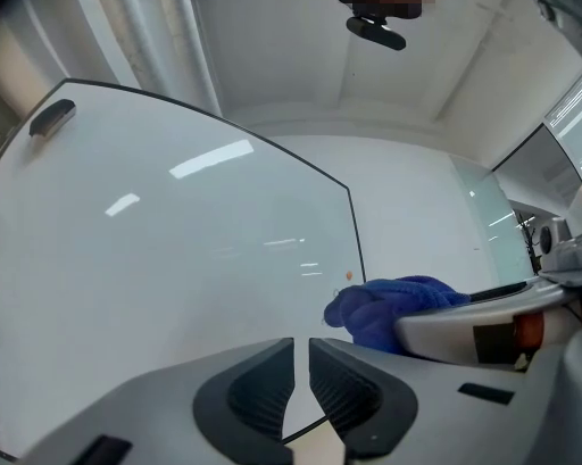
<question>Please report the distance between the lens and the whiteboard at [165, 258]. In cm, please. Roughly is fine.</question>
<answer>The depth of the whiteboard at [165, 258] is 29 centimeters.</answer>
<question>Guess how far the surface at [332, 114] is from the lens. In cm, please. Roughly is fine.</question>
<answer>Measured from the camera, the surface at [332, 114] is 180 centimeters away.</answer>
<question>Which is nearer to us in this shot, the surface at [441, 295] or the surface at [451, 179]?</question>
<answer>Of the surface at [441, 295] and the surface at [451, 179], nearest the camera position is the surface at [441, 295].</answer>
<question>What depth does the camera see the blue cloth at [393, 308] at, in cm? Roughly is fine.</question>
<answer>Relative to the camera, the blue cloth at [393, 308] sits at a depth of 10 centimeters.</answer>
